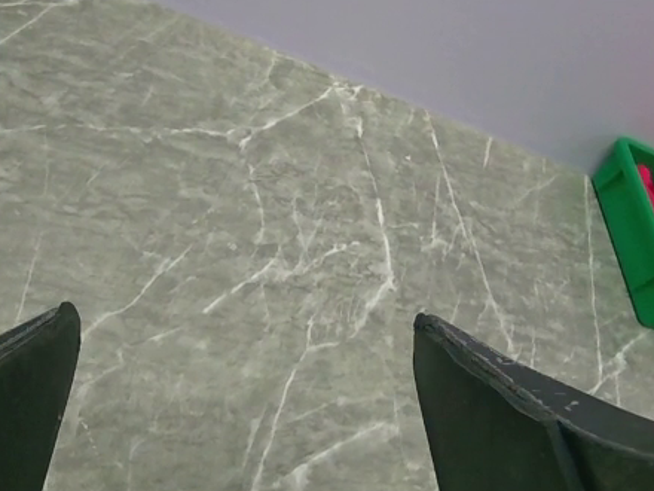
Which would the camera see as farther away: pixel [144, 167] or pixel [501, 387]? pixel [144, 167]
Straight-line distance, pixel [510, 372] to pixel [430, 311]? 0.421 metres
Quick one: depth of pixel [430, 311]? 0.521 metres
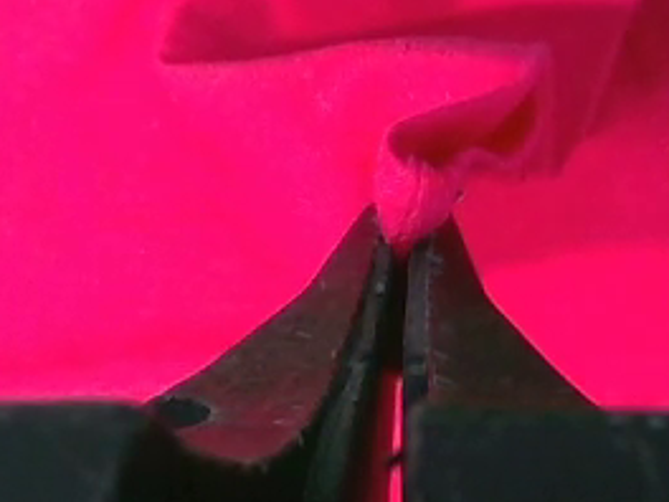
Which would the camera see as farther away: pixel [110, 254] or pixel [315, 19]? pixel [110, 254]
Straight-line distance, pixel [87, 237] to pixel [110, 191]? 0.015 metres
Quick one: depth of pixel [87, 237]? 0.252 metres
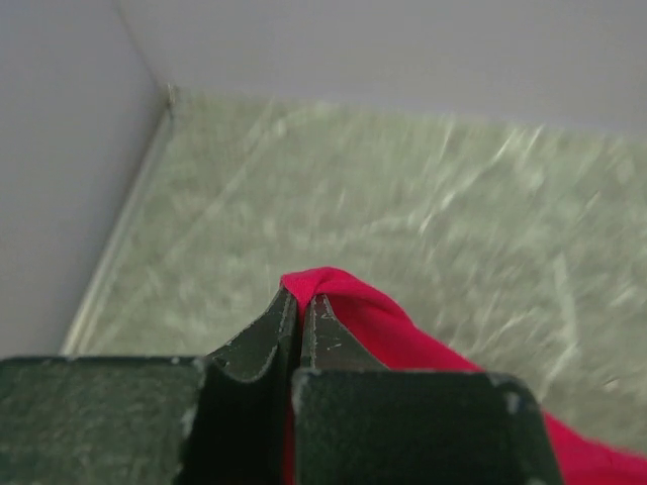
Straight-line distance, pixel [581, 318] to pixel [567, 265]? 0.056 metres
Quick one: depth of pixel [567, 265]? 0.401 metres
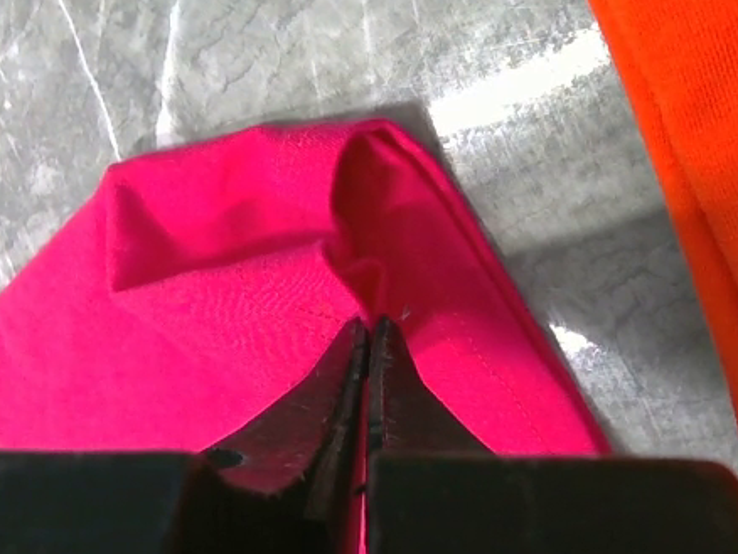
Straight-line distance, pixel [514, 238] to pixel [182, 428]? 0.159 metres
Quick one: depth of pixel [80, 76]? 0.212 metres
